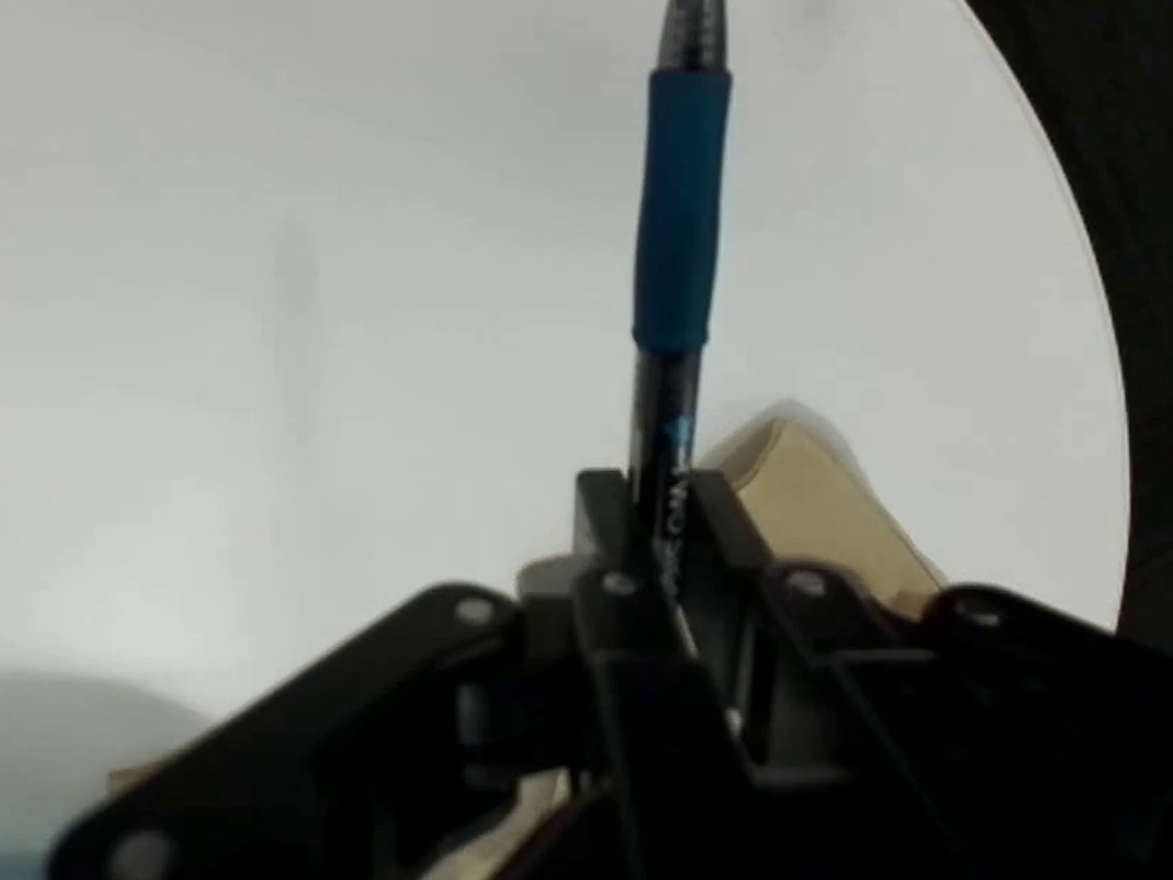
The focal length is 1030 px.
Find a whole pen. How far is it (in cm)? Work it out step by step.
Location: (688, 83)
Endpoints: (636, 263), (713, 270)
Size in pixels = √((713 - 636)² + (270 - 263)²) = 77 px
True size ≈ 1.1 cm
Distance from the camera = focal length × true size / size in pixels = 1030 × 1.1 / 77 = 14.7 cm
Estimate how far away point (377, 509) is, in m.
0.304
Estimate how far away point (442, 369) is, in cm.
28.7
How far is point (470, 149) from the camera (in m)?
0.263
